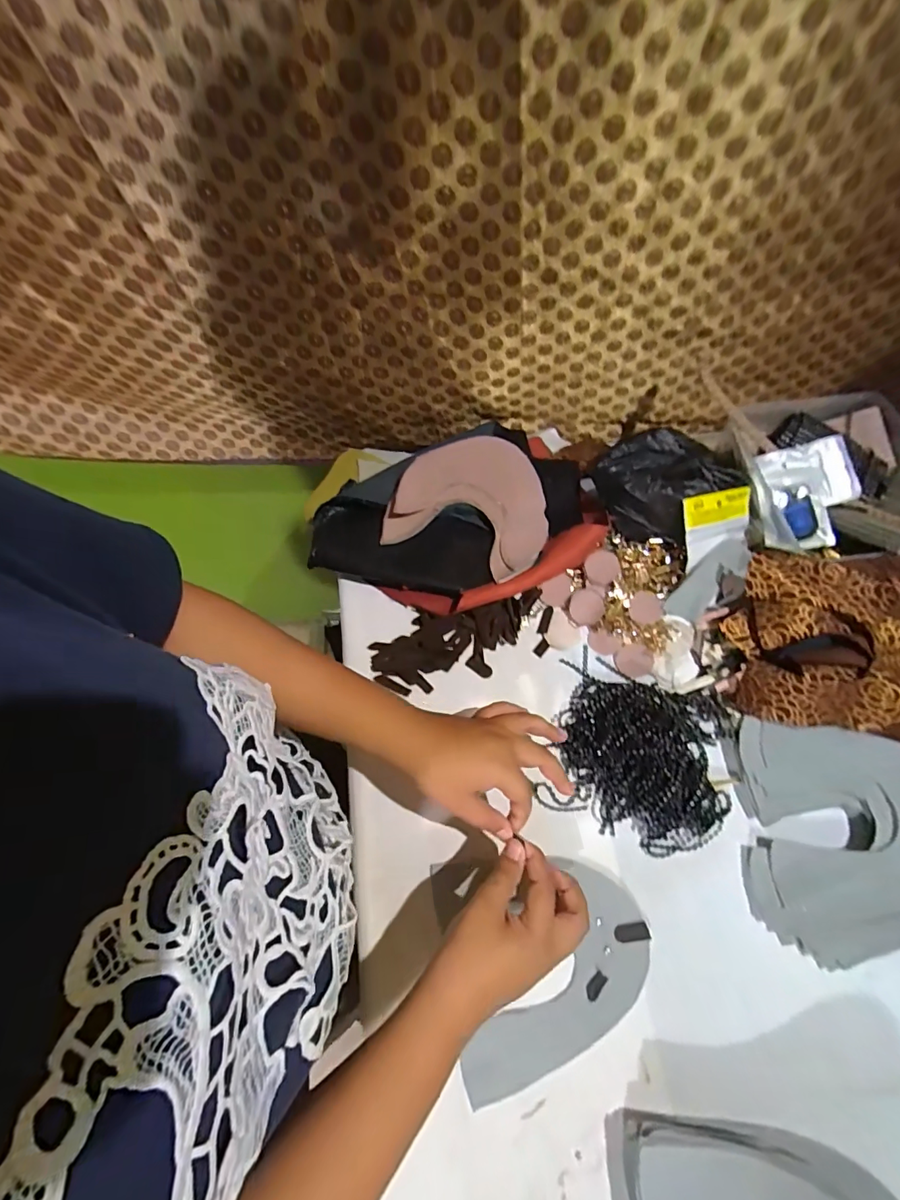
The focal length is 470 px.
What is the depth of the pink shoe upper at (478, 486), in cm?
51.7
